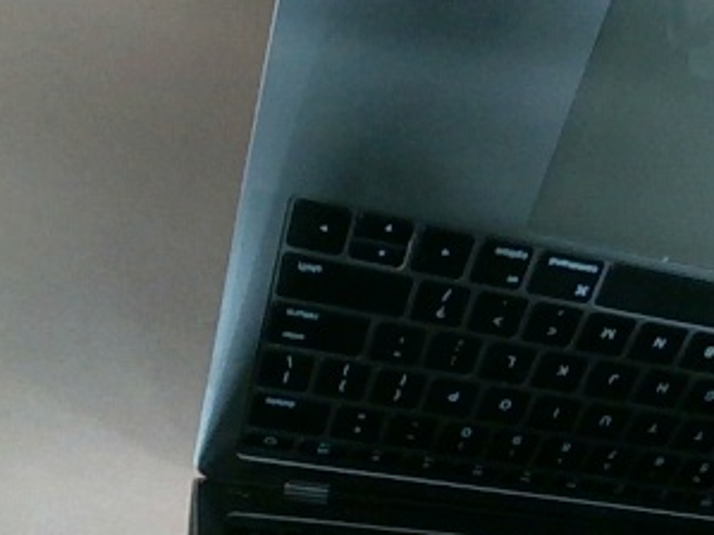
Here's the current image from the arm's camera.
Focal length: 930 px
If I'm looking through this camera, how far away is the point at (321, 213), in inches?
10.7

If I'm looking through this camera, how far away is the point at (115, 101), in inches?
10.2

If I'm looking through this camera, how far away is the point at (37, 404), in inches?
12.5

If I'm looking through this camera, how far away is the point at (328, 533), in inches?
11.6

